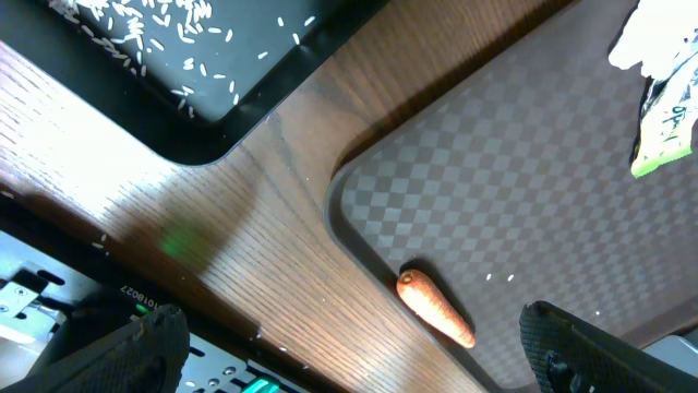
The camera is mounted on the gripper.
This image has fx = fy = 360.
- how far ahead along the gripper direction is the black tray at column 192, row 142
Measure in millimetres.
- 119 millimetres.
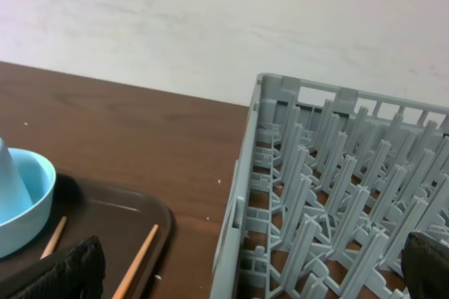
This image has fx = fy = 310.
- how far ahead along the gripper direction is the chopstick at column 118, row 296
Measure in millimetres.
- 98 millimetres.
